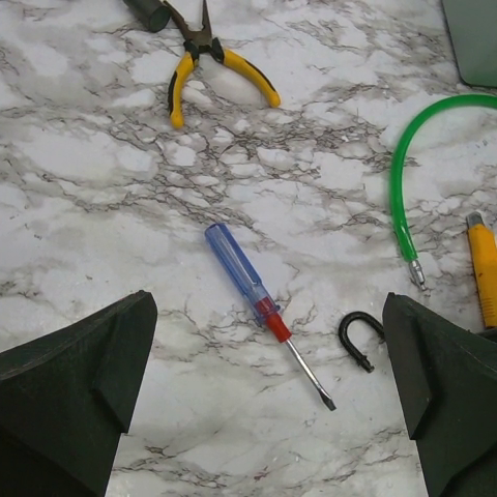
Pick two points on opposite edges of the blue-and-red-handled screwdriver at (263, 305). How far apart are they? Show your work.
Actual size ≈ 19.2 cm
Edge pixels: (211, 225), (331, 410)
Size in pixels = √((331 - 211)² + (410 - 225)²) = 221 px
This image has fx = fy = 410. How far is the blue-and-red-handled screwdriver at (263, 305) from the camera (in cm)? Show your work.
Distance from the camera = focal length × actual size / size in pixels = 410 × 19.2 / 221 = 35.6 cm
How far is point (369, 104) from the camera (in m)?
0.460
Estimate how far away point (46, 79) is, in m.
0.373
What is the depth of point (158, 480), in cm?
31.5
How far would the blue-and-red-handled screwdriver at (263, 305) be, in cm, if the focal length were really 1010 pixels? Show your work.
Distance from the camera = focal length × actual size / size in pixels = 1010 × 19.2 / 221 = 87.7 cm
